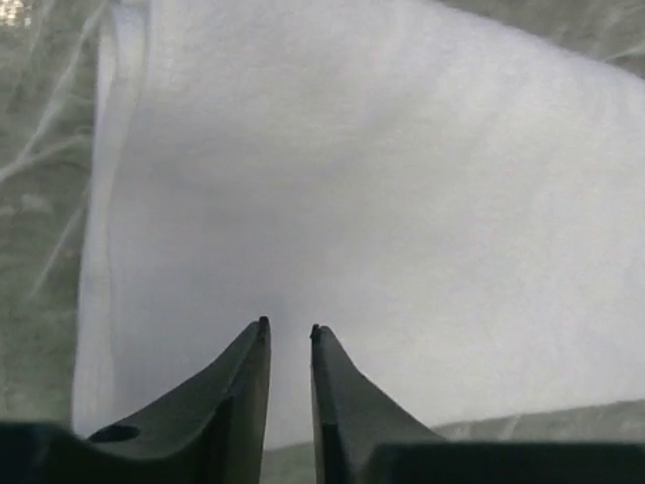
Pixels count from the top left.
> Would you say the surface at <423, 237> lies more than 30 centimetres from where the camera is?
No.
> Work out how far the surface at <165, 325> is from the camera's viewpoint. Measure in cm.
18.7 centimetres.
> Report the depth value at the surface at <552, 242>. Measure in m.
0.261 metres.
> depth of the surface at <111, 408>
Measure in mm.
192 millimetres.
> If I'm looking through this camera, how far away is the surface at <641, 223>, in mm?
288 millimetres.
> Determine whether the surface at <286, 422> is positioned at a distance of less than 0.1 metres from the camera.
No.
